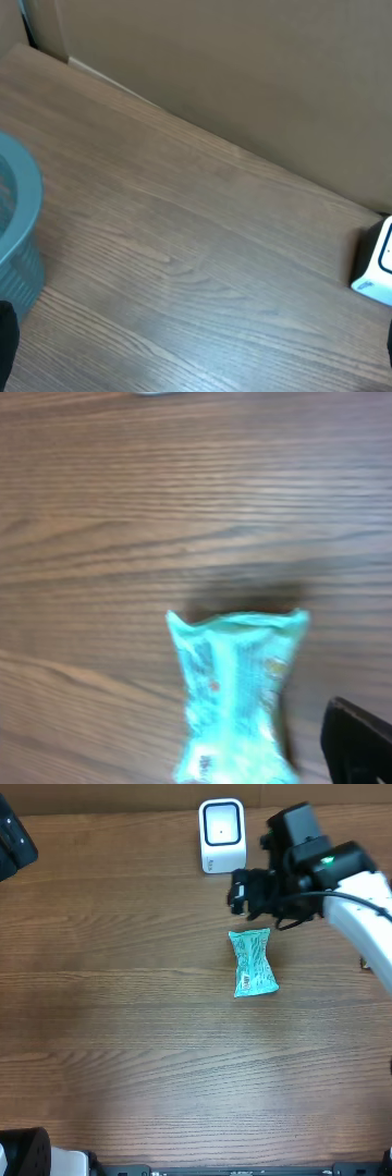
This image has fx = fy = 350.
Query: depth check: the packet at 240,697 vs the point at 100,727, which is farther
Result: The point at 100,727
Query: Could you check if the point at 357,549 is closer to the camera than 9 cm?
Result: No
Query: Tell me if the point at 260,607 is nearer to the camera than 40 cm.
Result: Yes
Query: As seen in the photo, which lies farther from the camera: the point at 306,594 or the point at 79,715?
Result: The point at 79,715
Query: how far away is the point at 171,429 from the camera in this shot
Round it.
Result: Around 25 cm
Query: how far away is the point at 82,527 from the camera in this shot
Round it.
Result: Around 27 cm
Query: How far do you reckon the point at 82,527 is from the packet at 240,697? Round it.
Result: Around 17 cm
